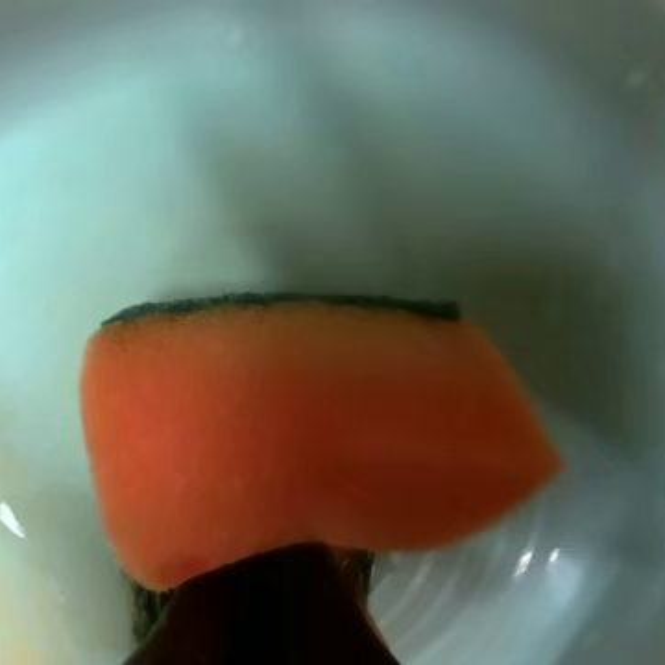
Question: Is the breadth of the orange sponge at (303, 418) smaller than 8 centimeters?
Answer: yes

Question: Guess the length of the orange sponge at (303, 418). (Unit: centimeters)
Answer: 7.5 centimeters or so.

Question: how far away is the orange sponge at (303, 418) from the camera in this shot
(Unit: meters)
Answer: Depth: 0.095 meters.

